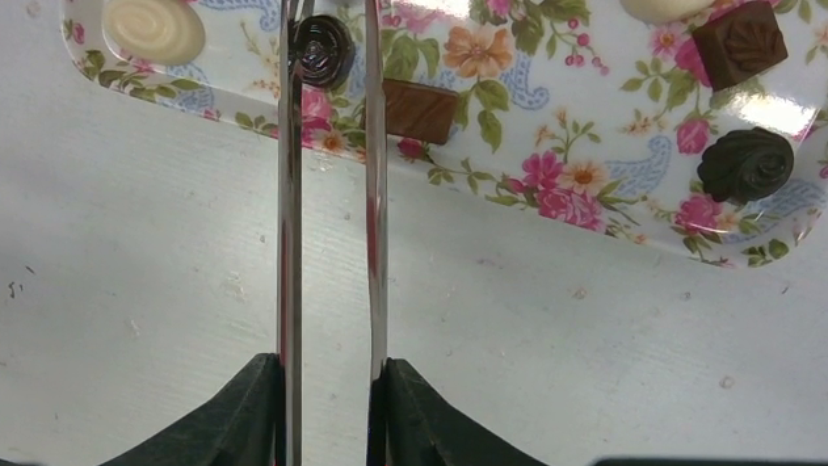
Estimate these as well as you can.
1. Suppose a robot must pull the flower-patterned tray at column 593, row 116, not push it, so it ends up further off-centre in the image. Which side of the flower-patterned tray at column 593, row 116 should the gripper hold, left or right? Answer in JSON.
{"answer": "right"}
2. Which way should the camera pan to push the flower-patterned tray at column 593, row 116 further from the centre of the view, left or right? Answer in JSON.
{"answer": "left"}
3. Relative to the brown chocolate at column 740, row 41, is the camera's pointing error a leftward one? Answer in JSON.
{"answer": "yes"}
